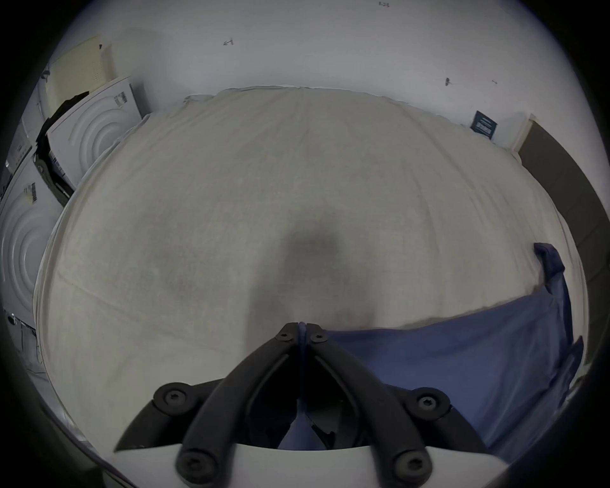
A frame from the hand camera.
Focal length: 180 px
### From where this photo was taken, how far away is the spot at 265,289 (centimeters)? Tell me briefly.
The camera is separated from the spot at 265,289 by 12.7 cm.

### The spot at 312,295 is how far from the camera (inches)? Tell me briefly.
From where the picture was taken, the spot at 312,295 is about 5.0 in away.

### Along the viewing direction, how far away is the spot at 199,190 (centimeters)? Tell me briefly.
The spot at 199,190 has a depth from the camera of 18.2 cm.

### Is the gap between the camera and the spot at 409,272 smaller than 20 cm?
yes

